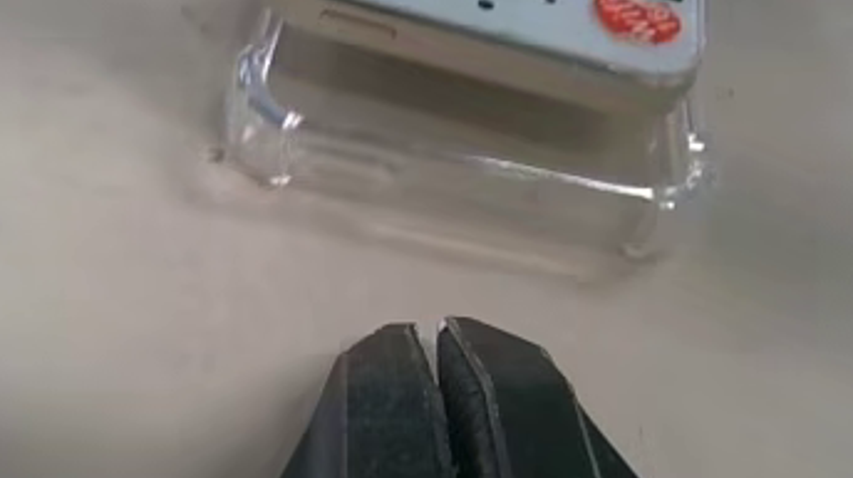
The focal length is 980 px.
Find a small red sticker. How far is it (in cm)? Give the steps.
Pixel: (645, 23)
Edge pixels: (596, 6), (679, 32)
Size in the image = √((679 − 596)² + (32 − 6)²) = 87 px
Actual size ≈ 1.0 cm
Distance = focal length × actual size / size in the image = 980 × 1.0 / 87 = 11.3 cm
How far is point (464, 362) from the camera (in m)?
0.087
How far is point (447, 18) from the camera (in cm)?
11.1
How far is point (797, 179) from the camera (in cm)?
12.8
